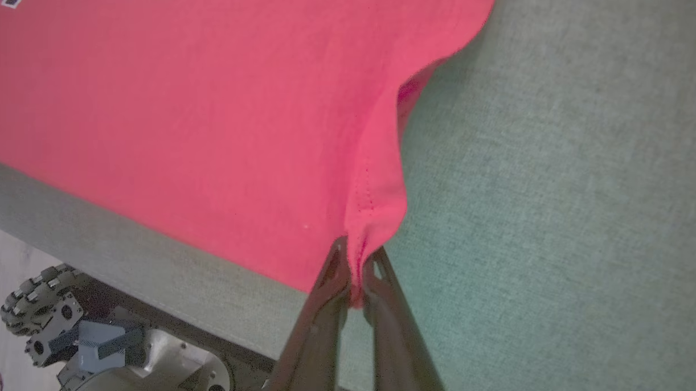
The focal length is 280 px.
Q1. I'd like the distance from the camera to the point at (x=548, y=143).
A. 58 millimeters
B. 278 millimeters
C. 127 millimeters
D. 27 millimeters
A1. C

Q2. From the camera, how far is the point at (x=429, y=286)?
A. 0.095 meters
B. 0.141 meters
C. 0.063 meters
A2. B

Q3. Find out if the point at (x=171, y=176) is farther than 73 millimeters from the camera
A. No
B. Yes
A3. B

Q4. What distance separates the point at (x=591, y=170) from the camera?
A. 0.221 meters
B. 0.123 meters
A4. B

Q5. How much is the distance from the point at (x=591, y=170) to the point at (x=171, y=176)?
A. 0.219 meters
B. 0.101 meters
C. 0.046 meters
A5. A

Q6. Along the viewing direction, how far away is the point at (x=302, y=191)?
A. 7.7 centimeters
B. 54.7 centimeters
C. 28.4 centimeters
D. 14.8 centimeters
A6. D

